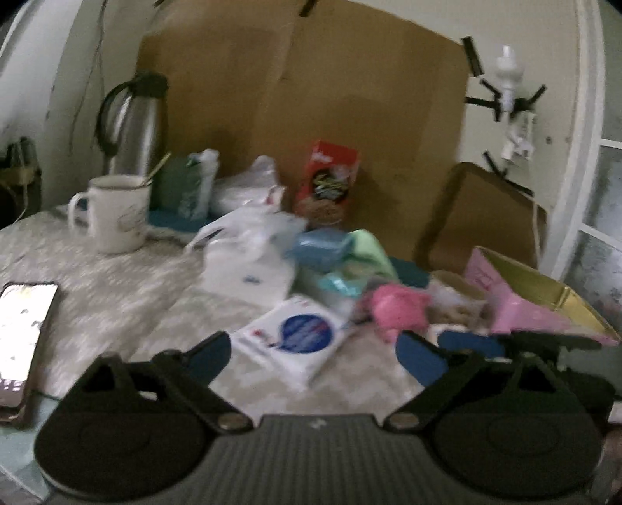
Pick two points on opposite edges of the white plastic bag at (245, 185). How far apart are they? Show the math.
Real size: about 12.1 cm
Edges: (212, 189), (278, 182)
Size in the image = sqrt((278 - 212)^2 + (189 - 182)^2) = 66 px
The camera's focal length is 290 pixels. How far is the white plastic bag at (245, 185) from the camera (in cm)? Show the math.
Depth = focal length * real size / size in the image = 290 * 12.1 / 66 = 53.2 cm
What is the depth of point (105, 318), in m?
0.180
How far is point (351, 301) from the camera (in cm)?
27.7
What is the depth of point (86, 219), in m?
0.327
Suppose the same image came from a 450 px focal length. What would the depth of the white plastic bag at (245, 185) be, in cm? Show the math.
Depth = focal length * real size / size in the image = 450 * 12.1 / 66 = 82.5 cm
